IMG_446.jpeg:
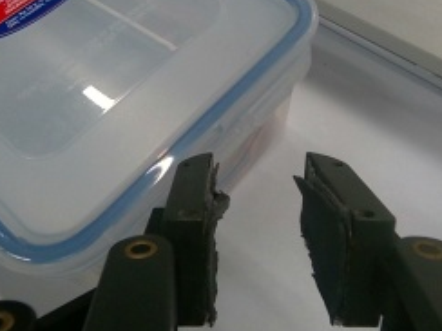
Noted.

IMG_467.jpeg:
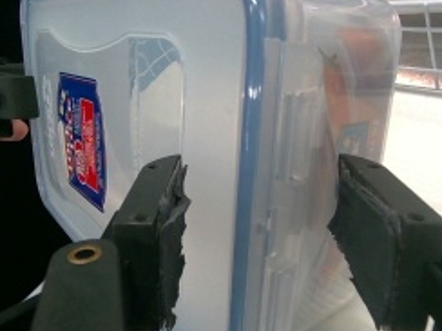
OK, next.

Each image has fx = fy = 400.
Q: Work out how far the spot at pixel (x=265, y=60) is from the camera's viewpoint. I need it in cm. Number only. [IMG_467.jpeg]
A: 8.3
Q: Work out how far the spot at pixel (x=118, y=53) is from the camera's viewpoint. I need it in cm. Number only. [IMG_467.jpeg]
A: 16.2
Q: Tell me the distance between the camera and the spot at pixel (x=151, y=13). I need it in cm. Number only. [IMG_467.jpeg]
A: 12.3
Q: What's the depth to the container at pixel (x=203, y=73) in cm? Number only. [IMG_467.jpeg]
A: 10.1
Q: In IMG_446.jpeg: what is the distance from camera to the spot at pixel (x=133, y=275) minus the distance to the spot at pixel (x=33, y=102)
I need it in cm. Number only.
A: -6.2
